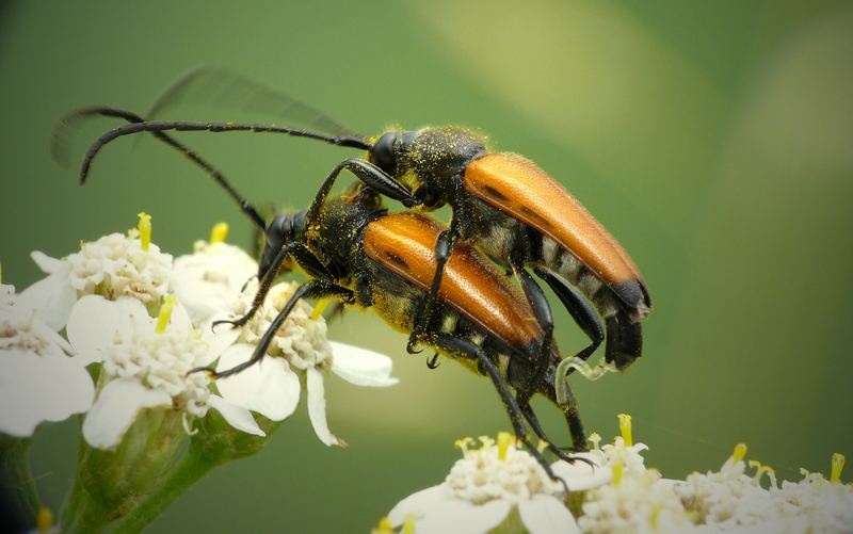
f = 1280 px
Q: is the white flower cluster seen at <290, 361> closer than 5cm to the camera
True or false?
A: True.
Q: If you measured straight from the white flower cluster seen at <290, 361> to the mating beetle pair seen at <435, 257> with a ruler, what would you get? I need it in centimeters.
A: 0.5
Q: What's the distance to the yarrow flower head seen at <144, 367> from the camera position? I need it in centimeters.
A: 2.9
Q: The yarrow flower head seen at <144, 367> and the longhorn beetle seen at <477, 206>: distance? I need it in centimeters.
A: 1.0
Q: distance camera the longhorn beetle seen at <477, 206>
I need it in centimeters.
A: 3.3
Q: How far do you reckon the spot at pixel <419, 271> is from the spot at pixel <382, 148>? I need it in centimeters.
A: 0.5
